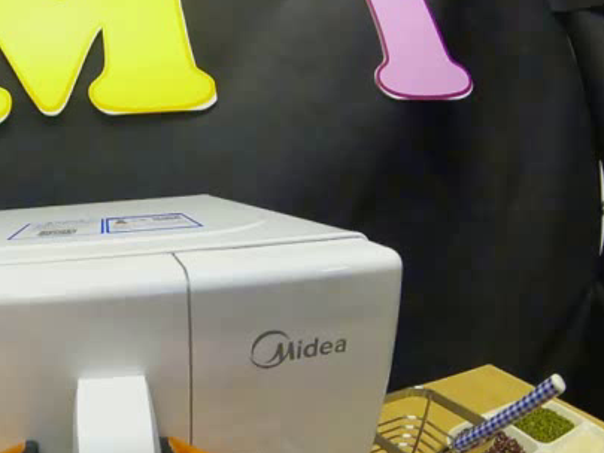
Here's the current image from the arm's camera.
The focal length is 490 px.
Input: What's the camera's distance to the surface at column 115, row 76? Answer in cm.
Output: Its depth is about 47.6 centimetres.
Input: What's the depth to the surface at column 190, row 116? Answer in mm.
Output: Depth: 516 millimetres.
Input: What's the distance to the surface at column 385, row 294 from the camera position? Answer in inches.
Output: Around 6.0 inches.
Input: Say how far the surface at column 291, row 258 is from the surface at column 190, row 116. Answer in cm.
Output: They're about 41.4 centimetres apart.
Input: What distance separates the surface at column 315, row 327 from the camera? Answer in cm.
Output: Its depth is about 14.5 centimetres.
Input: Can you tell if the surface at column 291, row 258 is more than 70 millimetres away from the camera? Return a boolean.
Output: true
